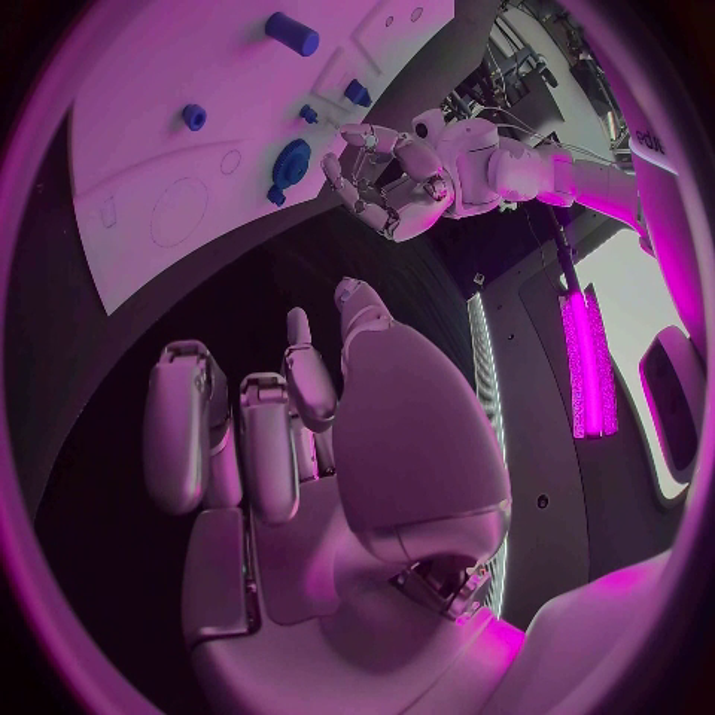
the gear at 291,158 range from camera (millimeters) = 185
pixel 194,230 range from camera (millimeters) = 151
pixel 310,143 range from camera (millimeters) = 202
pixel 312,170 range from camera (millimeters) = 252
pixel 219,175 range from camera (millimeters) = 133
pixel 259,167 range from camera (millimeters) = 168
